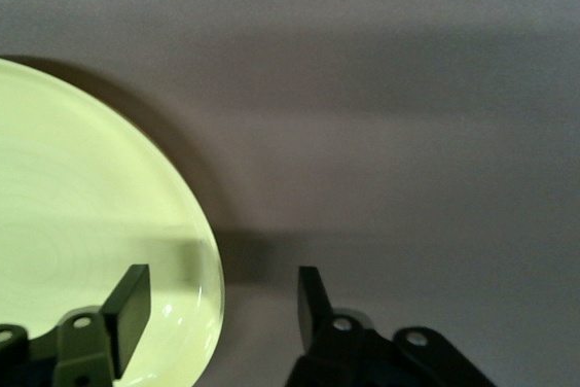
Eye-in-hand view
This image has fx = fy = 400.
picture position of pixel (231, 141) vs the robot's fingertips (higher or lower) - Higher
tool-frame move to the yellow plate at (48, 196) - Left by 74 millimetres, then up by 37 millimetres, then forward by 6 millimetres
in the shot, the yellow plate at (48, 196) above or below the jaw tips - Above
